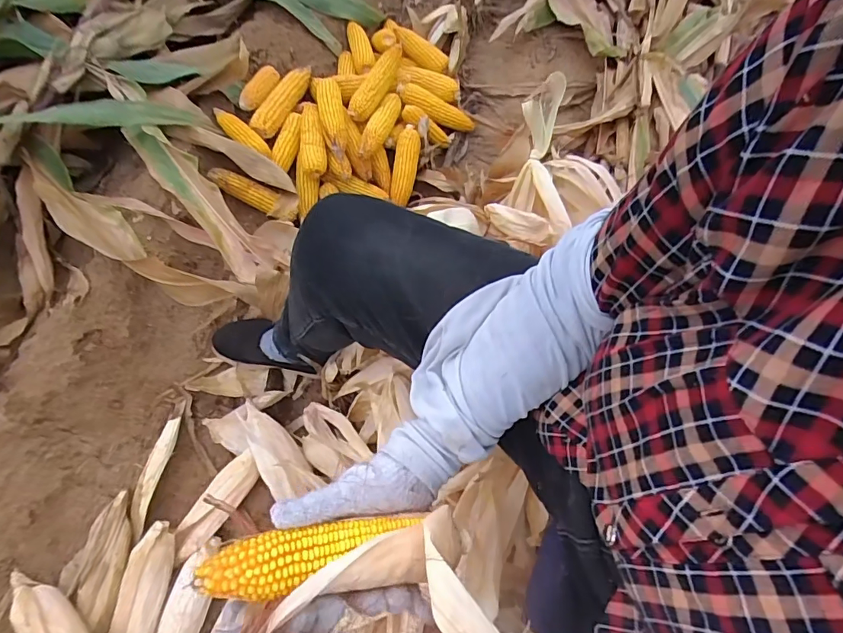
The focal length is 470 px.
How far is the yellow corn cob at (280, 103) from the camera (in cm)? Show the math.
Opposite edges: (308, 67), (258, 133)
Actual size ≈ 19.0 cm
Size in pixels = √((308 - 258)² + (133 - 67)²) = 83 px
Distance = focal length · actual size / size in pixels = 470 · 19.0 / 83 = 107.6 cm
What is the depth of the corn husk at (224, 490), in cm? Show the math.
Opposite edges: (254, 458), (175, 553)
Actual size ≈ 20.2 cm
Size in pixels = √((254 - 175)² + (553 - 458)²) = 124 px
Distance = focal length · actual size / size in pixels = 470 · 20.2 / 124 = 76.6 cm
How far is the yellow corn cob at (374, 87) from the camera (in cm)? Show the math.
Opposite edges: (402, 49), (352, 118)
Actual size ≈ 19.2 cm
Size in pixels = √((402 - 352)² + (118 - 49)²) = 85 px
Distance = focal length · actual size / size in pixels = 470 · 19.2 / 85 = 106.2 cm
